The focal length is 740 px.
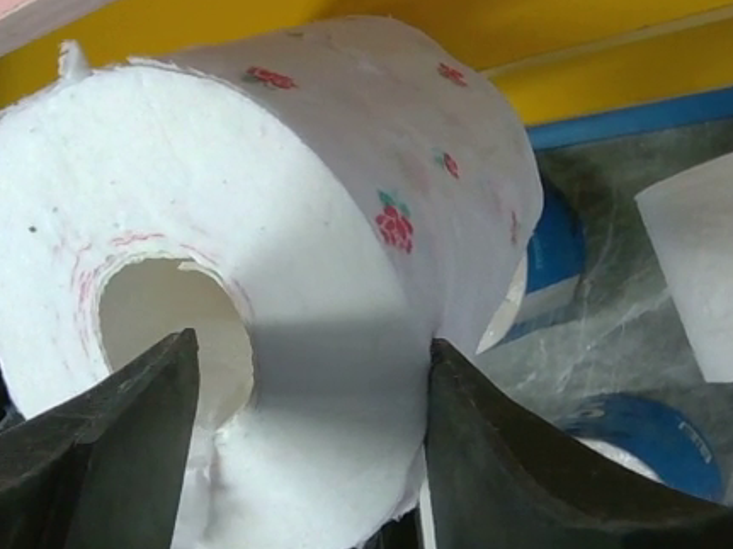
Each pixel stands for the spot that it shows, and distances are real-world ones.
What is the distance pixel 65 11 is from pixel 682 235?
30.8cm

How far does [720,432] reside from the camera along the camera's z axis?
0.45m

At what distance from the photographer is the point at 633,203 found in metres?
0.46

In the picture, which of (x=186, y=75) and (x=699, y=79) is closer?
(x=186, y=75)

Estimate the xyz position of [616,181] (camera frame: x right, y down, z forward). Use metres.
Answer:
(0.155, -0.059, 0.466)

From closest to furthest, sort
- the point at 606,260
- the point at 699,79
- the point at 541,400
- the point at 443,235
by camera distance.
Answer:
the point at 443,235 < the point at 699,79 < the point at 606,260 < the point at 541,400

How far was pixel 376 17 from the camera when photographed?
0.20 m

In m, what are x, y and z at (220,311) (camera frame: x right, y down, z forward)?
(-0.031, 0.008, 0.156)

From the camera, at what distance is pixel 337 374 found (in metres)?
0.13

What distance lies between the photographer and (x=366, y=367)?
132 millimetres

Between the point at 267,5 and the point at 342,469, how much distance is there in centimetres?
17.7

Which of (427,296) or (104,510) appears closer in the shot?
(104,510)

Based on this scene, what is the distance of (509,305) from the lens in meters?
0.40

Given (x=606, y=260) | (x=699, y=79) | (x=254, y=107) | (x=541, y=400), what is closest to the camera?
(x=254, y=107)

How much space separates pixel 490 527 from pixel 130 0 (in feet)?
0.92

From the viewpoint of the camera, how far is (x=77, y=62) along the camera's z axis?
12.8cm

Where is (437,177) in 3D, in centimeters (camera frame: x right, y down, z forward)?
(1.5, -2.0, 15.5)

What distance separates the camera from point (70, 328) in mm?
144

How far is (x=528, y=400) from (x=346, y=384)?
0.40m

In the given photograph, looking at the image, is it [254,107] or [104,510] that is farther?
[254,107]

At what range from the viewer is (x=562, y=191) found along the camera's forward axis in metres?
0.49

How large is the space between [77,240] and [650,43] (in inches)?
10.36

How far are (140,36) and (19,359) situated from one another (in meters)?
0.19
